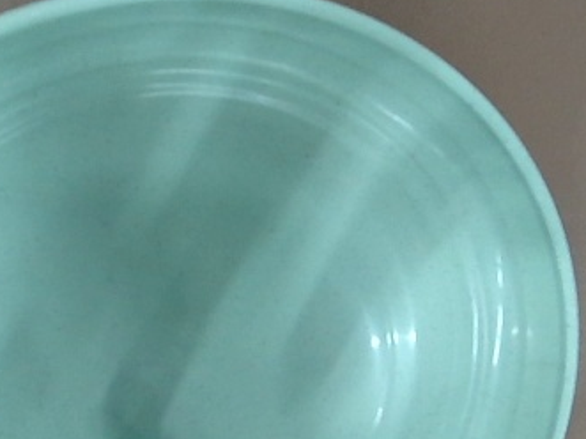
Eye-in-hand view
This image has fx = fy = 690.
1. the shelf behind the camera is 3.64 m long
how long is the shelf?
the shelf is 3.64 m long.
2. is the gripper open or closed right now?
can't tell, no gripper visible
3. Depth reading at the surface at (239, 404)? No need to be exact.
Looks like 0.17 m.
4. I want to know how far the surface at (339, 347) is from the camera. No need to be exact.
Around 0.18 m.
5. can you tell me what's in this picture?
a close-up of part of a round, shiny mint green dish with shadows across it, sitting on a plain brown surface.
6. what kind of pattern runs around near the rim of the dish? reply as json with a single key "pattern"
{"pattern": "concentric rings"}
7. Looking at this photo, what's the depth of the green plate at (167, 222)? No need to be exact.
I'd estimate 0.16 m.
